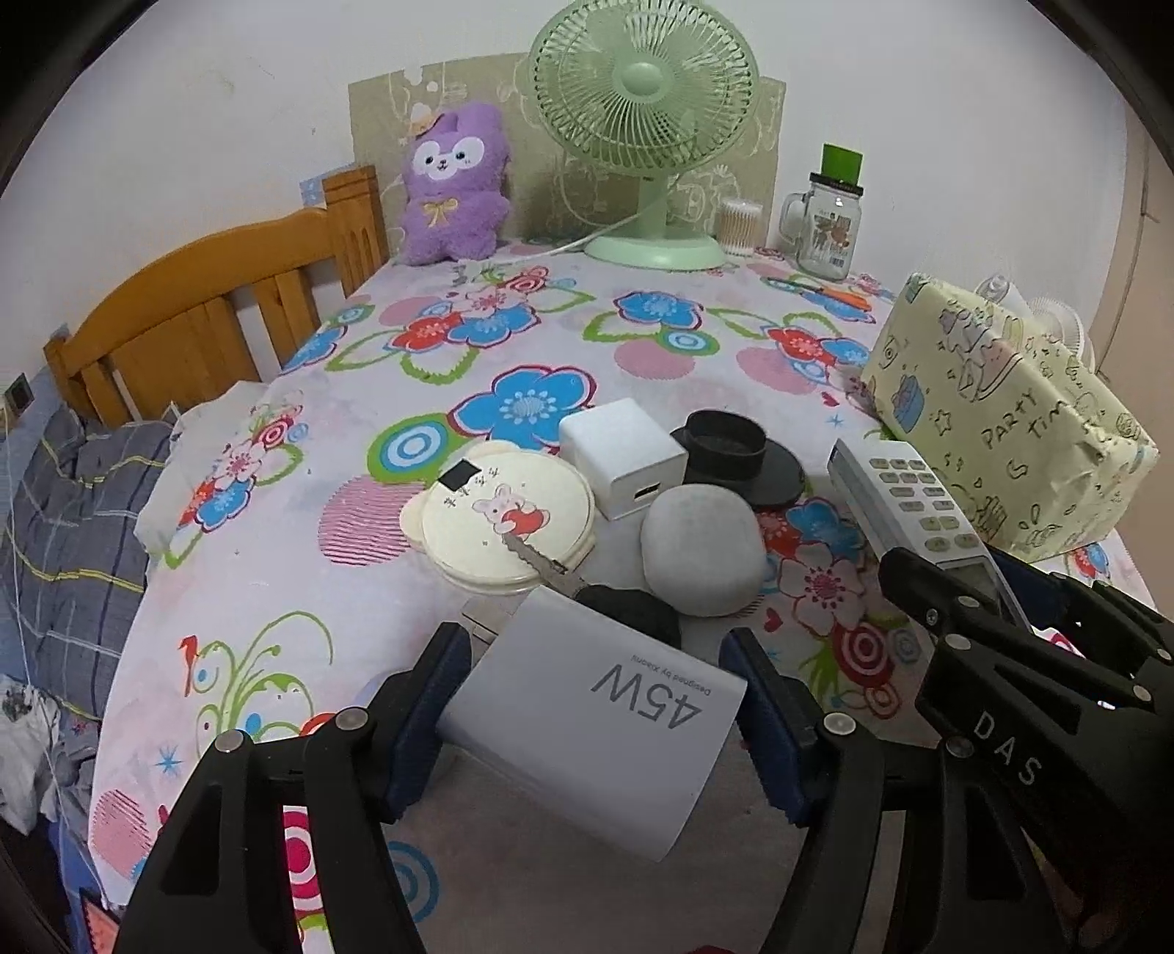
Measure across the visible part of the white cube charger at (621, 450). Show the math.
Real size ~ 4.0 cm
Edge pixels: (584, 477), (658, 425)
Size in the image = sqrt((658 - 584)**2 + (477 - 425)**2) = 90 px
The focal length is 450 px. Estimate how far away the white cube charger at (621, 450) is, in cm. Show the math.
Depth = focal length * real size / size in the image = 450 * 4.0 / 90 = 20.0 cm
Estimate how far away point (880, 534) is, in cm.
14.5
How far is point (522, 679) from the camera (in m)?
0.091
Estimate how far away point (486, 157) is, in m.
0.391
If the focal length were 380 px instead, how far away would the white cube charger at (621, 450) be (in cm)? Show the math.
Depth = focal length * real size / size in the image = 380 * 4.0 / 90 = 16.9 cm
